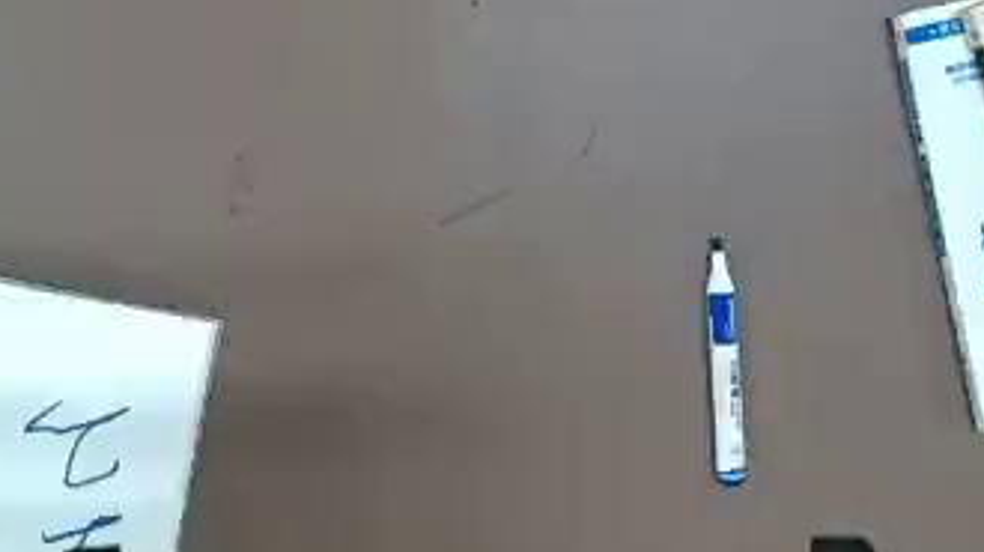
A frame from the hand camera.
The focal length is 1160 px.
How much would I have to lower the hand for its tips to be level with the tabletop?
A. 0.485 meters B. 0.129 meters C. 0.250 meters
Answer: A
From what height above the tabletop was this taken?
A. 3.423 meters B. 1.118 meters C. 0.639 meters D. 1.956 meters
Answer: C
